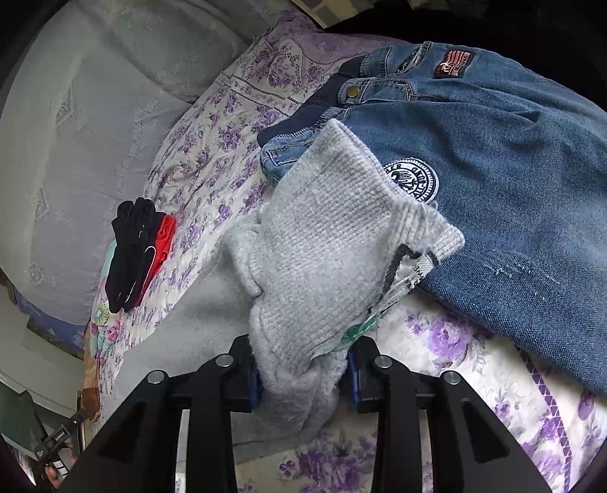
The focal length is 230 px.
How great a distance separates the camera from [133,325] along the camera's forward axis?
0.470 m

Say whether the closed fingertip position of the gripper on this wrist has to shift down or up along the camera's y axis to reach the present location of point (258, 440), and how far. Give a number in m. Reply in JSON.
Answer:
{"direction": "down", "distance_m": 0.068}

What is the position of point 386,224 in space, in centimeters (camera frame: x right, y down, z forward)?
(2.8, -1.2, 7.7)

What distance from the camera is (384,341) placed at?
0.104 metres

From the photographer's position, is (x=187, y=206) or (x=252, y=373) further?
(x=187, y=206)

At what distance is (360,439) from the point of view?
0.279 feet

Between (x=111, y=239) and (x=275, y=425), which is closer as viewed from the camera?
(x=275, y=425)

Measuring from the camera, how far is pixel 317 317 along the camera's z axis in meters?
0.080

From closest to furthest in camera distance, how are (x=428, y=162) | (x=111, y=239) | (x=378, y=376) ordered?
(x=378, y=376), (x=428, y=162), (x=111, y=239)

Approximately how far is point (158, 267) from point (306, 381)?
1.715 ft

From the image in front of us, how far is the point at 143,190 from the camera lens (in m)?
0.649

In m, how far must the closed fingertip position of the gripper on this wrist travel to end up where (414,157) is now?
0.130

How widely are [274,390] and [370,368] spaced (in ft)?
0.123

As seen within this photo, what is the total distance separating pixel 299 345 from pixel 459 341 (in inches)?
2.77

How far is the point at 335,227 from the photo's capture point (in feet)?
0.287

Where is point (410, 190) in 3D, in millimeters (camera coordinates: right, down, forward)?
(65, -42, 130)

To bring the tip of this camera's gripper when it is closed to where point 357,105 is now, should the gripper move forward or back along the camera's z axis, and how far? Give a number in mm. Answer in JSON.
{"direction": "forward", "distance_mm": 85}

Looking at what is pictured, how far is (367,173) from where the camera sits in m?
0.080

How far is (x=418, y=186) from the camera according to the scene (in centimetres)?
12.9

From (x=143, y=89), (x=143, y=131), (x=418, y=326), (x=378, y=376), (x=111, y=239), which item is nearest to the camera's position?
(x=378, y=376)

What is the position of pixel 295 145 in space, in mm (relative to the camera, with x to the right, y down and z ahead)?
(-10, -118, 225)

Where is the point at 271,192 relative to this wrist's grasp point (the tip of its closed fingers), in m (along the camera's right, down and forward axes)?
(-0.039, -0.111, 0.124)

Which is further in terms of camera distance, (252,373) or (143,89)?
(143,89)

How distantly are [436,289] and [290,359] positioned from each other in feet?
0.227

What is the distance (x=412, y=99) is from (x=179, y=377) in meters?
0.246

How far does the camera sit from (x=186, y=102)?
20.53 inches

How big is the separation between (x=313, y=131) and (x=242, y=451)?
30.5cm
